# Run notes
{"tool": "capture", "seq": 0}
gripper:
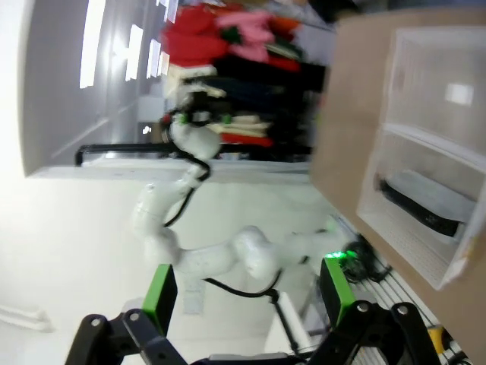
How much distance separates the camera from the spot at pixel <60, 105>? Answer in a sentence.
In this image, the depth of the spot at pixel <60, 105> is roughly 2.07 metres.

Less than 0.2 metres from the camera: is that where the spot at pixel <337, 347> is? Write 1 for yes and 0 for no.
1

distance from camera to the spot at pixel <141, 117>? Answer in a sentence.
The spot at pixel <141, 117> sits 5.81 metres from the camera.

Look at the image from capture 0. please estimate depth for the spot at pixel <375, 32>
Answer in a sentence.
The spot at pixel <375, 32> has a depth from the camera of 0.60 metres.

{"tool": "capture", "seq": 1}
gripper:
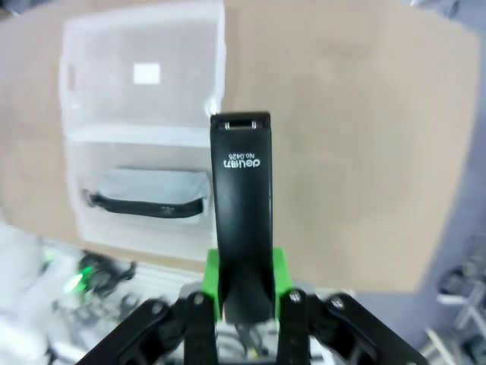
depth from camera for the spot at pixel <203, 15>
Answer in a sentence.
Relative to the camera, the spot at pixel <203, 15> sits at a depth of 0.38 metres.

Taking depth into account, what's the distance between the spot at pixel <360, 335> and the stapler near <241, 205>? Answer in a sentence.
Measured in 3D, the distance from the spot at pixel <360, 335> to the stapler near <241, 205> is 0.08 metres.

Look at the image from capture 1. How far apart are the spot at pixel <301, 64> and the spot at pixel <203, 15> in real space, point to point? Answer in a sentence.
The distance separating the spot at pixel <301, 64> and the spot at pixel <203, 15> is roughly 0.18 metres.

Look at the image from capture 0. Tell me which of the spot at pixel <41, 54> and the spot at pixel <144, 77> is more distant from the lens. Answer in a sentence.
Given the spot at pixel <41, 54> and the spot at pixel <144, 77>, the farther one from the lens is the spot at pixel <144, 77>.

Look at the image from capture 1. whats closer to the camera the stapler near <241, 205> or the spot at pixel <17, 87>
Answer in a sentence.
Between the stapler near <241, 205> and the spot at pixel <17, 87>, the one more in the foreground is the stapler near <241, 205>.

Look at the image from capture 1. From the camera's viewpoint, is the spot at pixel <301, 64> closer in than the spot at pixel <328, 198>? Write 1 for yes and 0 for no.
1

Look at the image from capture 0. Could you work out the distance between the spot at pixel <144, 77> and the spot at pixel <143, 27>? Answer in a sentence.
The actual distance between the spot at pixel <144, 77> and the spot at pixel <143, 27> is close to 1.11 metres.

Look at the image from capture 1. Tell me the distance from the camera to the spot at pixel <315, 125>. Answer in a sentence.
Looking through the camera, the spot at pixel <315, 125> is about 0.45 metres away.

